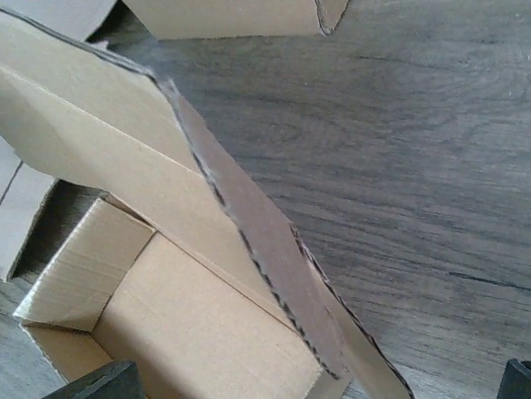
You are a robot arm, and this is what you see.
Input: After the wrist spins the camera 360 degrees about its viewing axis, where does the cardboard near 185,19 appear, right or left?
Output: left
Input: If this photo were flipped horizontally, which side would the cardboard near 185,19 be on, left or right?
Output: right
